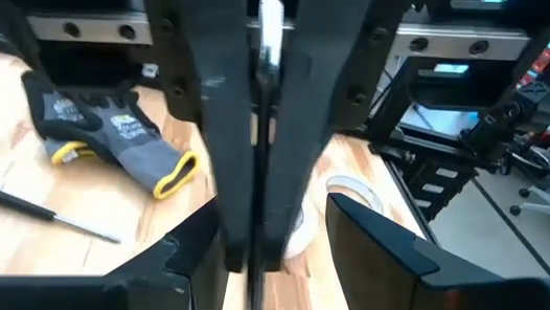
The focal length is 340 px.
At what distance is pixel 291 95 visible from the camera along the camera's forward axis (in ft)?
0.25

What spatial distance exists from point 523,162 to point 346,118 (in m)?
3.33

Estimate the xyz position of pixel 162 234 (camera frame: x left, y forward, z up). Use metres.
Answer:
(0.109, 0.321, -0.076)

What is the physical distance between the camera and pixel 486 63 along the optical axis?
132 mm

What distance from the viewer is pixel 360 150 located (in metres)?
0.58

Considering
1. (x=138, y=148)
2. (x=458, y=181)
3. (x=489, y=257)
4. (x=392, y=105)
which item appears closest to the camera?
(x=138, y=148)

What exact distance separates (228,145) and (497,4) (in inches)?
4.18

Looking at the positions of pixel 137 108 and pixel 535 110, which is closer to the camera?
pixel 137 108

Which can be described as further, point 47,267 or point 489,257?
point 489,257

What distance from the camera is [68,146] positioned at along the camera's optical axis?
0.33 m

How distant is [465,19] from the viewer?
11.7 cm

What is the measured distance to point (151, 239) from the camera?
311mm

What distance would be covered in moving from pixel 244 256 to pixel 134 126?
1.183 ft

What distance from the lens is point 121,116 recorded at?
0.39 metres

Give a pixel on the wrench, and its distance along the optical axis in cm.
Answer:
(270, 36), 8.6 cm

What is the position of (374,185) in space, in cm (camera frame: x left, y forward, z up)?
(-14.6, 51.1, -4.5)

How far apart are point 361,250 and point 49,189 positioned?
329 mm

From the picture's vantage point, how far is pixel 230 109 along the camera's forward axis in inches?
2.92
